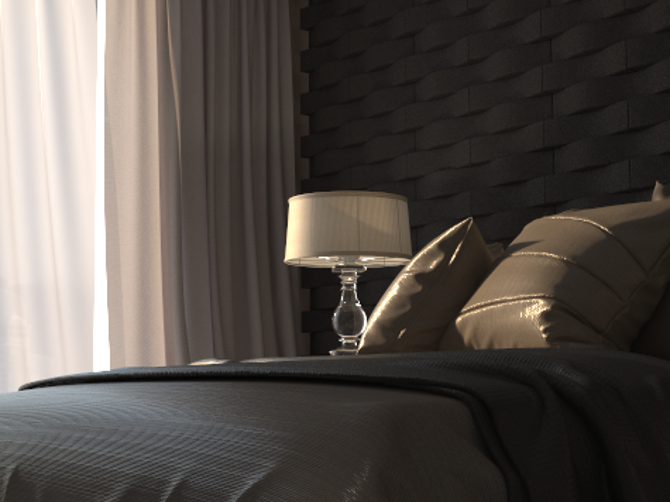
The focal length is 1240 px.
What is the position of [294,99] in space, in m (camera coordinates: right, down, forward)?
(-0.19, -0.72, 5.92)

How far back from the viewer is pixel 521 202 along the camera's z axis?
447cm

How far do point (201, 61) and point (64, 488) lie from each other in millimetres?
3519

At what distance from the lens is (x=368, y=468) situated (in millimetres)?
1584

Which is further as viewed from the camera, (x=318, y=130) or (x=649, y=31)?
(x=318, y=130)

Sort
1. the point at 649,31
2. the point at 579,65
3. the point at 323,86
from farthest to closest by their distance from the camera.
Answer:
the point at 323,86
the point at 579,65
the point at 649,31

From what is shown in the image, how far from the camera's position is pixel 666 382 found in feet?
6.57

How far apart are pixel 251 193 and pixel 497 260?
255 cm

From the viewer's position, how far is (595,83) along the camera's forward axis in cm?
415

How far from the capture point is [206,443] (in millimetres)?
1842

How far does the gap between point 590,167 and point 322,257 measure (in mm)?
978

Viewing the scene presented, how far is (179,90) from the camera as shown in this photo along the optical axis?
5.32 meters

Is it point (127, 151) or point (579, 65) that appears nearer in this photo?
point (579, 65)

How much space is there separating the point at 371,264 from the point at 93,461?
2685 millimetres

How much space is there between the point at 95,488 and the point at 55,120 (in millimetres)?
3219

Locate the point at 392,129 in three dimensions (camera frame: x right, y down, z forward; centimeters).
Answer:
(24, -51, 514)

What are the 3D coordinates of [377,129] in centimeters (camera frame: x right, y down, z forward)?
(18, -52, 524)

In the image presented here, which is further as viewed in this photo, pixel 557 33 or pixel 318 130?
pixel 318 130

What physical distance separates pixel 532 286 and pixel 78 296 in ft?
8.65

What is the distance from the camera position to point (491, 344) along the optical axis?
295cm

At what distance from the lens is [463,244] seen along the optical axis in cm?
310

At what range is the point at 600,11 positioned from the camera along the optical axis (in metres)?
4.19

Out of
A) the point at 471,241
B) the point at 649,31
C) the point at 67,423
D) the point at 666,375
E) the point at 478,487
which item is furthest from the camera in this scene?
the point at 649,31
